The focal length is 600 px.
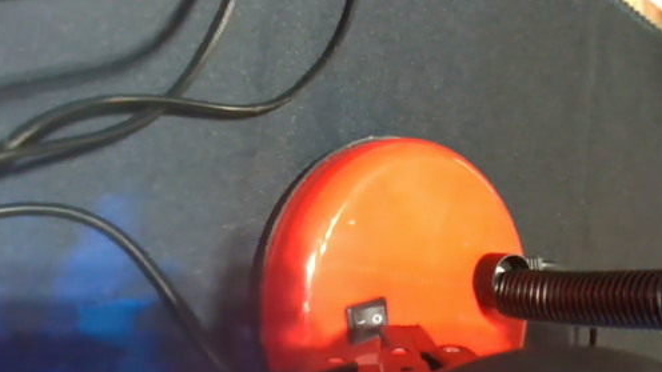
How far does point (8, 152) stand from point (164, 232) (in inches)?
2.45

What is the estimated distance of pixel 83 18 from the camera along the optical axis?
20.2cm

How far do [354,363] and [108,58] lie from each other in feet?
0.449

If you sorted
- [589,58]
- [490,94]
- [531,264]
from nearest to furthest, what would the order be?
[531,264]
[490,94]
[589,58]

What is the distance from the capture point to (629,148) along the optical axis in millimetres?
403

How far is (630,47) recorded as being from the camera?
408mm

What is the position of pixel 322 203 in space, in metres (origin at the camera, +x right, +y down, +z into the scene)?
(-0.003, 0.007, 0.230)

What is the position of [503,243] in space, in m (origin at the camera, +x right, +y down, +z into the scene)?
(0.080, 0.027, 0.283)

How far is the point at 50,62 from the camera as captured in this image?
7.65 inches

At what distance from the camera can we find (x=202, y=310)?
0.222 m

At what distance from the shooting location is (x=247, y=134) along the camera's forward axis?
0.237 m

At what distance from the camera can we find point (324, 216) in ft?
0.748

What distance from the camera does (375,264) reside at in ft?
0.780

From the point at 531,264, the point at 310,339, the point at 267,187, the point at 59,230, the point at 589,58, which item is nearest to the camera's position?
the point at 59,230

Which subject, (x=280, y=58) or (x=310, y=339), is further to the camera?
(x=280, y=58)

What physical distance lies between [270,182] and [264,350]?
0.066m

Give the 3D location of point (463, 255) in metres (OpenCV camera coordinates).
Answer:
(0.058, 0.030, 0.266)

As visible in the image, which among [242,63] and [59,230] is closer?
[59,230]

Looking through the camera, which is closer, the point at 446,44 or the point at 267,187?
the point at 267,187

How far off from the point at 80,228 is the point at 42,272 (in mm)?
18

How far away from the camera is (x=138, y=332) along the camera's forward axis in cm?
20.8

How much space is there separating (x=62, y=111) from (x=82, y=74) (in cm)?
2.4

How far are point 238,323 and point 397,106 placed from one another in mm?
125
